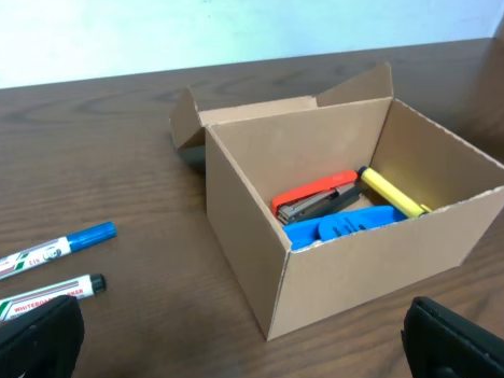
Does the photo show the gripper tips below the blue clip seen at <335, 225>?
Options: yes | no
yes
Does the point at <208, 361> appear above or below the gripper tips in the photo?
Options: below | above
below
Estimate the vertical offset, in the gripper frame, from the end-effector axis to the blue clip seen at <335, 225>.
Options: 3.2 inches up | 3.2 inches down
3.2 inches down
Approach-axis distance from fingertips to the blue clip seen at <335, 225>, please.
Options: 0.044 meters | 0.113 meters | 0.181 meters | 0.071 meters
0.181 meters
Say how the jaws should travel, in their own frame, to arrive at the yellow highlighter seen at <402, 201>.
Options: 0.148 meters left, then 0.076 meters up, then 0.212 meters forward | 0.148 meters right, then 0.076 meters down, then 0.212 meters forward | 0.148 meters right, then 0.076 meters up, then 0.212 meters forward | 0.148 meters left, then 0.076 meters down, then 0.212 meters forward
0.148 meters right, then 0.076 meters down, then 0.212 meters forward
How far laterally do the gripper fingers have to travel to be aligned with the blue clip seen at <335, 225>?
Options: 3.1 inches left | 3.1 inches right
3.1 inches right
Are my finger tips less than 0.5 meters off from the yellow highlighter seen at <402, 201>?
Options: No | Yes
Yes
